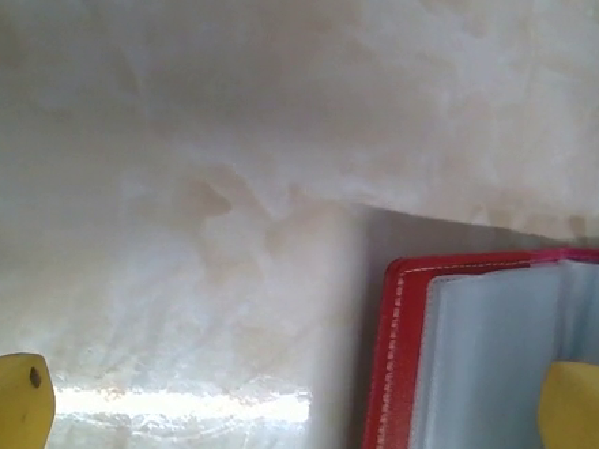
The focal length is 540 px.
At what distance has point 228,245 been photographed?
13.6 cm

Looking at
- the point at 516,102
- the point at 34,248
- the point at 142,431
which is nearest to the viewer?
the point at 34,248

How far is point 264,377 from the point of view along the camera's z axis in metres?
0.149

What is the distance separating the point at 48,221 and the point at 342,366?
0.090 metres

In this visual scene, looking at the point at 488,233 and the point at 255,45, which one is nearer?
the point at 255,45

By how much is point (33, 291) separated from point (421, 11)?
0.398 feet

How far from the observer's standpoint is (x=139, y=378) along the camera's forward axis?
0.134m

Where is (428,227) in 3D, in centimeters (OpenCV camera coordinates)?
(3.8, 0.1, 16.1)

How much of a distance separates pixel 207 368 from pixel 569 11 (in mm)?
154

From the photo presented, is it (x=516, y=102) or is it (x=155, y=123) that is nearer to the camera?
(x=155, y=123)

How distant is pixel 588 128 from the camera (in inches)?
7.13

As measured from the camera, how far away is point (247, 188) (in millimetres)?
135

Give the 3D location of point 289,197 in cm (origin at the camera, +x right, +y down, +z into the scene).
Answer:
(-0.3, -0.7, 14.0)

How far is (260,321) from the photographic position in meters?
0.144

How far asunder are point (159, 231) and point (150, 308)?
0.019 meters

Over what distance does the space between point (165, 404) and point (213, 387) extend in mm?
13

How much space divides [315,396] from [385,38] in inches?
4.02

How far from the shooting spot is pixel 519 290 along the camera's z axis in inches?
6.55

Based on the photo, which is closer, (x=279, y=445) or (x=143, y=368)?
(x=143, y=368)

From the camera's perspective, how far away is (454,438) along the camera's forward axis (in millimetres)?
162

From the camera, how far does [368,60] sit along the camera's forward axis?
0.462 ft

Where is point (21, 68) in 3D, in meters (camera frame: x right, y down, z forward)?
(-0.058, -0.032, 0.108)

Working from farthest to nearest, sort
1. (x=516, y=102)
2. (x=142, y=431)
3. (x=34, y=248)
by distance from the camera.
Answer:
1. (x=516, y=102)
2. (x=142, y=431)
3. (x=34, y=248)
